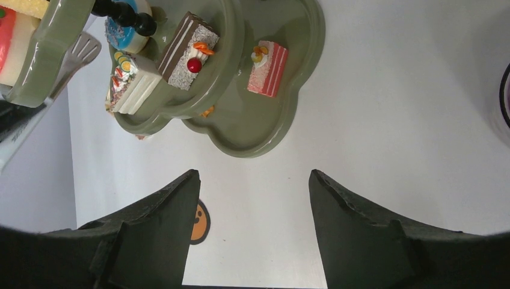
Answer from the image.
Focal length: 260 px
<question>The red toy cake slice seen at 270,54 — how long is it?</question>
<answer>roughly 6.5 centimeters</answer>
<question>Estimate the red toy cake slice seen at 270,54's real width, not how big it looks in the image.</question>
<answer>roughly 3.9 centimeters</answer>
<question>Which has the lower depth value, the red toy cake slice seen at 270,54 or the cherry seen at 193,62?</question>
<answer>the cherry</answer>
